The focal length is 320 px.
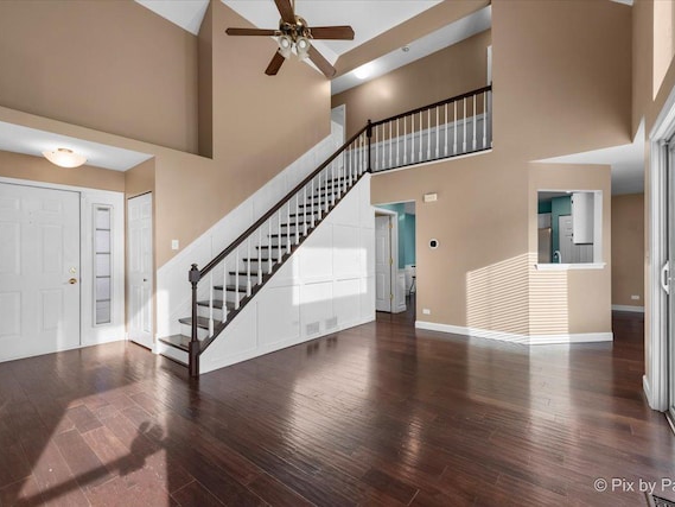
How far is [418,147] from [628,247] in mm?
5010

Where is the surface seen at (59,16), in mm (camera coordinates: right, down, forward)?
(-3341, -2868, 4014)

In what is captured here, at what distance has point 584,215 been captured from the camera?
15.2ft

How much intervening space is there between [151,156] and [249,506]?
4254 mm

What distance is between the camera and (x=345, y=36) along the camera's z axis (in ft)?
10.8

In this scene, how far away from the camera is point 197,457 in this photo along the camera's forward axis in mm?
2145

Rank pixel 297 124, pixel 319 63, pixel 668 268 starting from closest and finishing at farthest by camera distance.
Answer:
pixel 668 268, pixel 319 63, pixel 297 124

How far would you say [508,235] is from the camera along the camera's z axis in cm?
455

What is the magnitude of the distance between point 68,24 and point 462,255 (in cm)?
609

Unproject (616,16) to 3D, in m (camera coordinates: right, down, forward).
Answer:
(3.47, -2.95, 3.78)

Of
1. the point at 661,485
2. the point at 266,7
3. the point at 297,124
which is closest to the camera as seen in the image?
the point at 661,485

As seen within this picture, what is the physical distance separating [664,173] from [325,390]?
347cm

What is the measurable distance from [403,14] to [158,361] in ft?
23.0

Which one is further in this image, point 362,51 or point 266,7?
point 362,51

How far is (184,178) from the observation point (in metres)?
4.65

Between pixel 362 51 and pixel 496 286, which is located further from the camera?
pixel 362 51

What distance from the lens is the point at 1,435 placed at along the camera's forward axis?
98.3 inches

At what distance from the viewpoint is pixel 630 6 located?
3686mm

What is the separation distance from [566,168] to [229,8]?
570cm

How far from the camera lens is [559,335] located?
441 cm

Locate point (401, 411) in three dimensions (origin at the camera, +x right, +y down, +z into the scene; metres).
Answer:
(0.54, 1.32, 2.65)

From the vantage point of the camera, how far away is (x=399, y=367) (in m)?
3.66

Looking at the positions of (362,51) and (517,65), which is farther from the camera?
(362,51)
